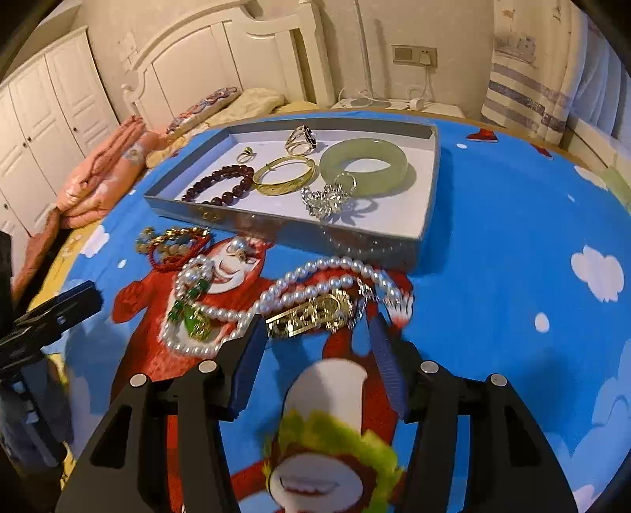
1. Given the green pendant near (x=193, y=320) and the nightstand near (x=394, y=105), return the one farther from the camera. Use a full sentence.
Between the green pendant near (x=193, y=320) and the nightstand near (x=394, y=105), the object deeper in the scene is the nightstand.
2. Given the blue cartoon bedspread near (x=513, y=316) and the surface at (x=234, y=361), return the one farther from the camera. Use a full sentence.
Between the blue cartoon bedspread near (x=513, y=316) and the surface at (x=234, y=361), the object deeper in the scene is the blue cartoon bedspread near (x=513, y=316).
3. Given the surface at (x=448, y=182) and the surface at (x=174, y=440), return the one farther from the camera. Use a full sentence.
Between the surface at (x=448, y=182) and the surface at (x=174, y=440), the object deeper in the scene is the surface at (x=448, y=182).
